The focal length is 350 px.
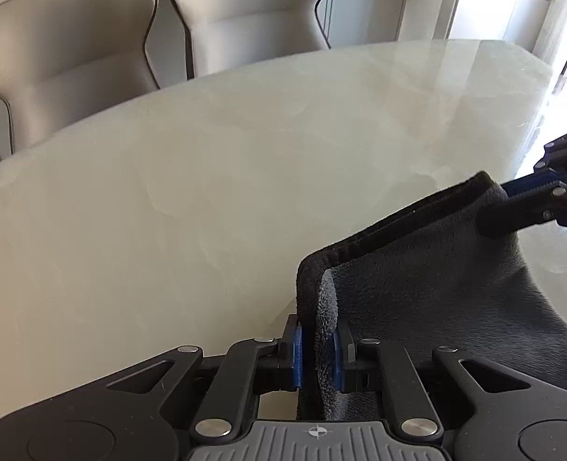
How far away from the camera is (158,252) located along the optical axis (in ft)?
0.76

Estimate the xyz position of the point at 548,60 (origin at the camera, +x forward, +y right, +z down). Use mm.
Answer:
(1476, 1573, -1070)

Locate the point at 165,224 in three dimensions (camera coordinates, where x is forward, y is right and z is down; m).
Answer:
(0.245, -0.087, -0.005)

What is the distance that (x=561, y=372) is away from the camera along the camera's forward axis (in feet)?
0.49

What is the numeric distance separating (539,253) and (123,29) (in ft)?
2.88

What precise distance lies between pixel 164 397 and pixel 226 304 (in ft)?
0.46

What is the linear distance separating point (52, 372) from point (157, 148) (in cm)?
20.6

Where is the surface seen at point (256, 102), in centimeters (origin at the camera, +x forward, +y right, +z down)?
(34.2, -2.9, -13.2)

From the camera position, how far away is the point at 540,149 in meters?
0.32

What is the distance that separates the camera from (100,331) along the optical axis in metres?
0.19

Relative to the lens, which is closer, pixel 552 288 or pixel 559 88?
pixel 552 288

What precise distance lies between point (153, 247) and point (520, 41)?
7.142 feet

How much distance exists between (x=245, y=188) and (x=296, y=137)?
7.5cm

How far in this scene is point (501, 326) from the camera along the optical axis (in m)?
0.18

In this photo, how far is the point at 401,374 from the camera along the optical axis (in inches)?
3.02

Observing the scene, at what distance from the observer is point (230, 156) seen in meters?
0.29

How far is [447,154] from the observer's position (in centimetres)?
29.8

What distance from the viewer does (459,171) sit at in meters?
0.29

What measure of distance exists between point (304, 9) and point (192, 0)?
0.33 metres

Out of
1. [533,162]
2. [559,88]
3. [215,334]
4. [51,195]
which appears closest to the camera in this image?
[215,334]

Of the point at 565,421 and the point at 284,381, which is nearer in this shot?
the point at 565,421

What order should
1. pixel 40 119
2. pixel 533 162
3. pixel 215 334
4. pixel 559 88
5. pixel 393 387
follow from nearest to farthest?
pixel 393 387 < pixel 215 334 < pixel 533 162 < pixel 559 88 < pixel 40 119

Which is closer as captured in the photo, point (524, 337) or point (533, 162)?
point (524, 337)
